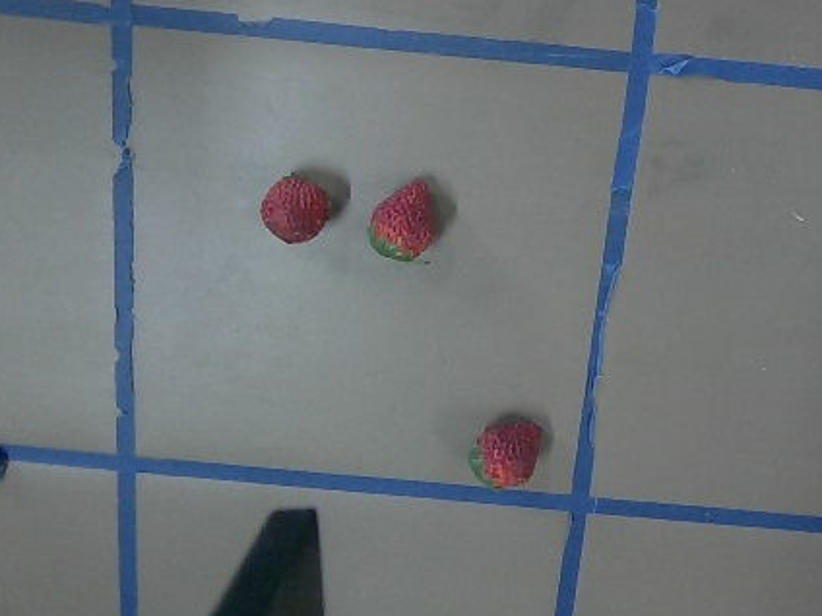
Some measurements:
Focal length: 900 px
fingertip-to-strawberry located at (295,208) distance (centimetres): 28
